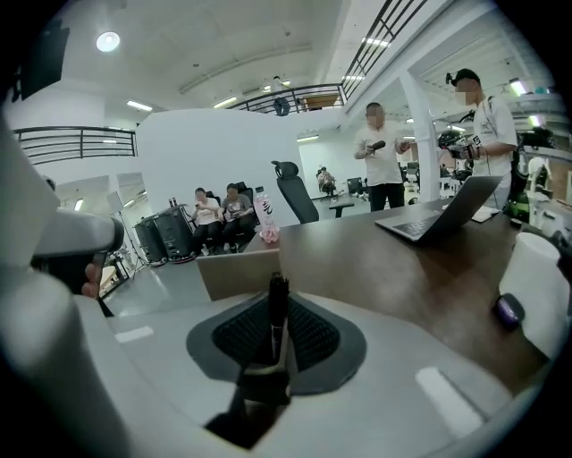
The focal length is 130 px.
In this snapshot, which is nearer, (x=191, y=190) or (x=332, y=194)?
(x=191, y=190)

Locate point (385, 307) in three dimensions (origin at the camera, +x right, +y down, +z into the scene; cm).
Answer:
(16.5, 13.3, 17.1)

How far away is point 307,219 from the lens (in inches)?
40.26

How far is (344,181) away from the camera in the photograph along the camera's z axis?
4.500 metres

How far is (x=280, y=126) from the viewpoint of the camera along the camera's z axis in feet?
6.772

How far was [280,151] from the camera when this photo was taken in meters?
2.188

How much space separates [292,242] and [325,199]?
437.2 cm

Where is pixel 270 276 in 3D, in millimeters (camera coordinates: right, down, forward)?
(-12, 42, 106)

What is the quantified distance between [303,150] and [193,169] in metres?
3.490

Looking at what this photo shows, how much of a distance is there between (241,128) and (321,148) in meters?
3.106

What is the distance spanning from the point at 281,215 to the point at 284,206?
0.180 metres

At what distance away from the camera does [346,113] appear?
9.517 ft

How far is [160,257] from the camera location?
222.1 cm

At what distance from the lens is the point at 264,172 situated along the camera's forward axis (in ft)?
7.548

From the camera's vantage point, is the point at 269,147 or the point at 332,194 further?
the point at 332,194

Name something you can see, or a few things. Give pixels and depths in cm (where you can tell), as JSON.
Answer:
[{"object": "pen holder", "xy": [234, 273], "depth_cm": 11.0}, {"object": "black pen", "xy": [278, 313]}]

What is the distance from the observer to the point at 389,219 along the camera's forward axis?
1.488 ft

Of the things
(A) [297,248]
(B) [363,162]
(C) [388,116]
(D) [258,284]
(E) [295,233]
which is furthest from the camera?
(B) [363,162]
